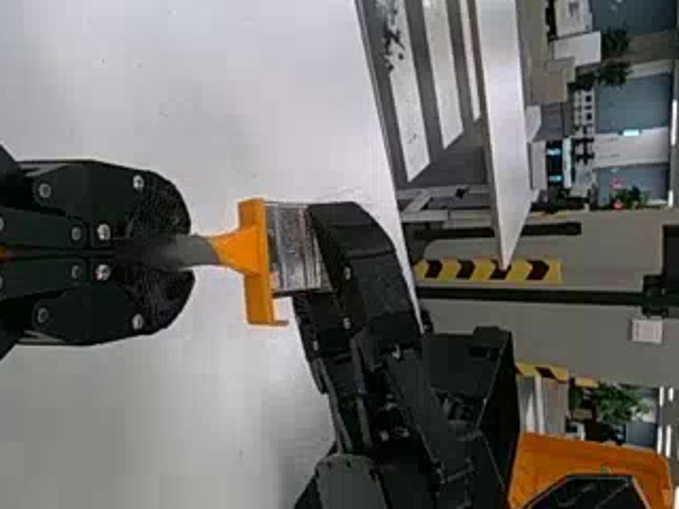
estimated 3D distance, pixel <620, 132> to the paintbrush at <255, 251> (mm) = 13351
closer to camera (pixel <506, 58> vs the paintbrush at <255, 251>) = paintbrush at <255, 251>
pixel <270, 463> or pixel <181, 251> in front = pixel <181, 251>
point-to-point distance pixel <637, 276>–pixel <506, 58> (mm) = 1452
pixel <637, 276> depth from viewpoint (mm) = 2212
pixel <620, 132> z distance from camera (mm) = 11226
